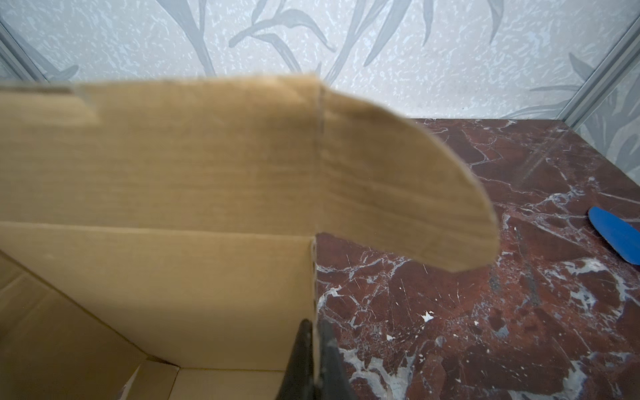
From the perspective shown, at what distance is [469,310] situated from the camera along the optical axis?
257mm

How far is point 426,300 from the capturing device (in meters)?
0.265

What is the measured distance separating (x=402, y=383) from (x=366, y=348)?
41mm

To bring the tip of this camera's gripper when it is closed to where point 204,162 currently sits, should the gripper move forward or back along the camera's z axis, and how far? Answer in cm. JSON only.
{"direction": "back", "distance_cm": 4.5}

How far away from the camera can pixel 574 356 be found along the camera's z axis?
0.753 ft

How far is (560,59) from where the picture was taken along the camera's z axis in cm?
45.1

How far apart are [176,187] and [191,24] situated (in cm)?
53.2

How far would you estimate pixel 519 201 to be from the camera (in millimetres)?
356

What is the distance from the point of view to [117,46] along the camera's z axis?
463mm

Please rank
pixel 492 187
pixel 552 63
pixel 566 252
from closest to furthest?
1. pixel 566 252
2. pixel 492 187
3. pixel 552 63

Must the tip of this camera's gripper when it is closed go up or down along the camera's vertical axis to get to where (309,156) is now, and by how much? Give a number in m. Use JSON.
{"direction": "up", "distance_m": 0.059}

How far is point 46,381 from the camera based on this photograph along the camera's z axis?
0.122 meters

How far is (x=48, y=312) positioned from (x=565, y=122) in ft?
2.757

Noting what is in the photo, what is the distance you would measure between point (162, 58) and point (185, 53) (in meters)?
0.053

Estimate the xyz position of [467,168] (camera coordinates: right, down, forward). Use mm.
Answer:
(279, -56, 402)

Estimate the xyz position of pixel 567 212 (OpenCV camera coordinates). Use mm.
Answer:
(388, 15, 341)

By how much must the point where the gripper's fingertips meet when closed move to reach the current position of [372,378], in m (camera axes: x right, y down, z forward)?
(0.061, 0.111, 0.125)

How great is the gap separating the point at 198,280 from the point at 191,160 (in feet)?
0.223

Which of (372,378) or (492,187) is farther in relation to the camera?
(492,187)

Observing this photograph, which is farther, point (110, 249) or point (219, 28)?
point (219, 28)

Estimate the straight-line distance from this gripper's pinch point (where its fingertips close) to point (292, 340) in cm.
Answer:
6.6

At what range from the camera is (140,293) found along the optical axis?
4.38 inches

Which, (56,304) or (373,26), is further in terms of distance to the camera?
(373,26)

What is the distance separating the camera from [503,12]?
16.01 inches

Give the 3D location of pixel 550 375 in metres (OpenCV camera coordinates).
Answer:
(0.234, 0.159, 0.220)

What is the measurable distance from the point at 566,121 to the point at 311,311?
0.733m

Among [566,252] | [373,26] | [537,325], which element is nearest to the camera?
[537,325]
